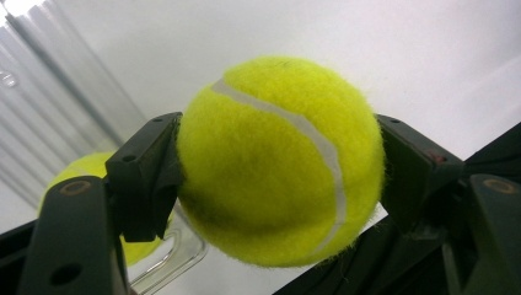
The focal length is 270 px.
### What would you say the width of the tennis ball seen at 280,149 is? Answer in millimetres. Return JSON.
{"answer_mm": 64}

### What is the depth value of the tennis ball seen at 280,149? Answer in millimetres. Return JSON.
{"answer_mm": 74}

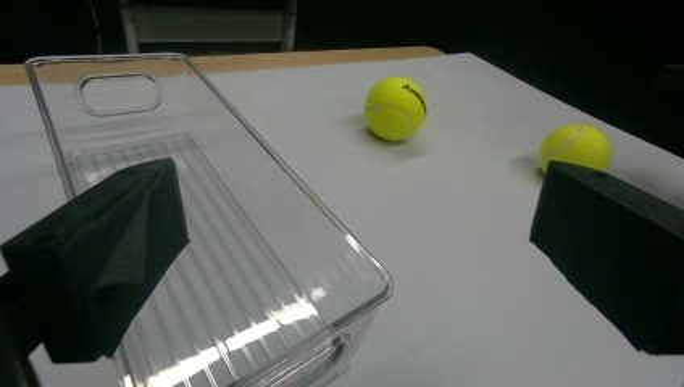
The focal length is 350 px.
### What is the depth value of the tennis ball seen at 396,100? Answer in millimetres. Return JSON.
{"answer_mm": 346}

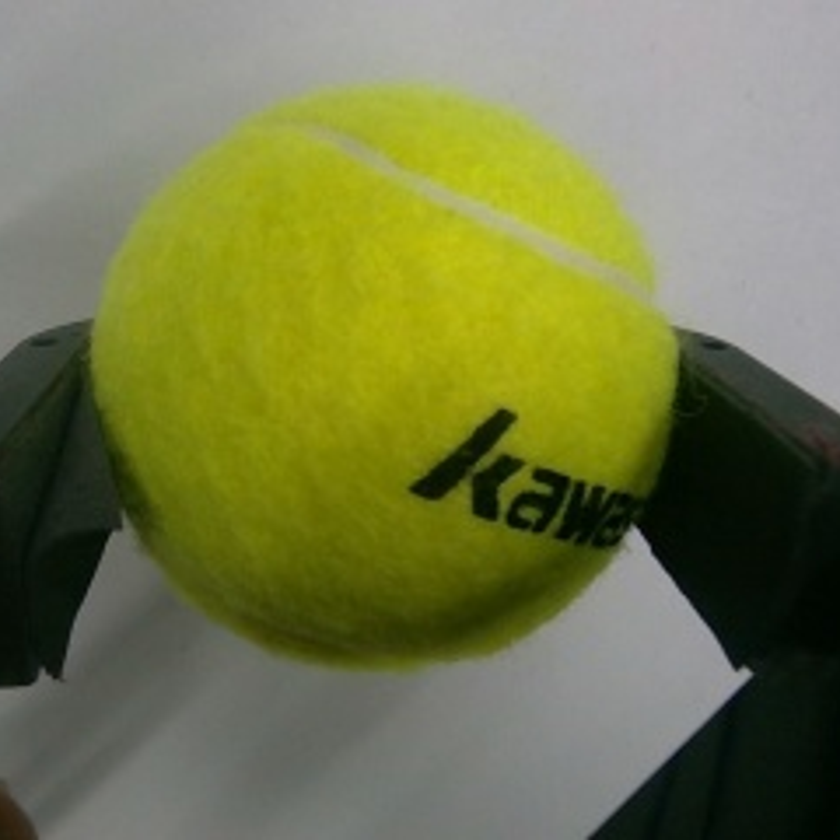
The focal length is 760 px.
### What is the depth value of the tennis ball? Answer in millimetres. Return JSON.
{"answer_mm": 58}

